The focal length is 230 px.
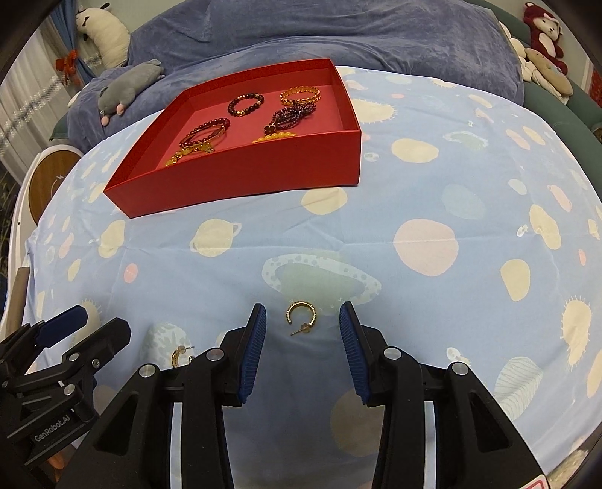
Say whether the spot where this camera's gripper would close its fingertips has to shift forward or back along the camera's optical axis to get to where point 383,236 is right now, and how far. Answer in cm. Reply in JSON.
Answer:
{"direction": "forward", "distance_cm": 2.1}

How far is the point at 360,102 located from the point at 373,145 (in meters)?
0.100

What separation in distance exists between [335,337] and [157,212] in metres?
0.198

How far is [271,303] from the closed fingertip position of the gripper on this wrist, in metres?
0.023

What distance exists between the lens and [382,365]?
2.88 inches

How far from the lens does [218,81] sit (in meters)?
0.275

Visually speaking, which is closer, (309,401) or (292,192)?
(309,401)

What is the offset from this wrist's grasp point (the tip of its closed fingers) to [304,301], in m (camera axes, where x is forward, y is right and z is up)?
(0.007, 0.000, 0.008)

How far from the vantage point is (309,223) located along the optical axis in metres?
0.164

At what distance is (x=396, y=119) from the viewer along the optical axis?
0.220 meters

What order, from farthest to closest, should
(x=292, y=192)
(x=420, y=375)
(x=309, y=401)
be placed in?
(x=292, y=192)
(x=309, y=401)
(x=420, y=375)

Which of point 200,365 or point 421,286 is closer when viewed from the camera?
point 200,365

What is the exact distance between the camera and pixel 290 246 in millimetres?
156

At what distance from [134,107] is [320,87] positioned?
3.218 ft

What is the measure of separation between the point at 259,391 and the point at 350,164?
6.24 inches

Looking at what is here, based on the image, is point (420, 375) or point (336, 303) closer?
point (420, 375)

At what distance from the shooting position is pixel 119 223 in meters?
0.206

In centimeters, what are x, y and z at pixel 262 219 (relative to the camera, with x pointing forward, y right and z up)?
(17.1, -2.9, 2.5)

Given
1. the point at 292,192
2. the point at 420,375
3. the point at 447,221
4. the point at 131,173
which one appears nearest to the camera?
the point at 420,375

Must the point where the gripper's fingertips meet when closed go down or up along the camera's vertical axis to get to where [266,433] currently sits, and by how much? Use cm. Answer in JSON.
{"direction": "down", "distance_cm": 6.3}

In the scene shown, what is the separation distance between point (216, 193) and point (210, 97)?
249mm

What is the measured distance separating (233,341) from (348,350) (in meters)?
0.051

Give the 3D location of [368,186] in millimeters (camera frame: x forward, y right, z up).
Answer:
(173, 52, 53)

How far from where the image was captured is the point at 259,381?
117 mm

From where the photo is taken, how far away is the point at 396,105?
238mm

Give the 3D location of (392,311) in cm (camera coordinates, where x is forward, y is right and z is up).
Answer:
(12.5, 5.2, -3.4)

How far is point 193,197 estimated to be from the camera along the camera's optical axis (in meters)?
0.183
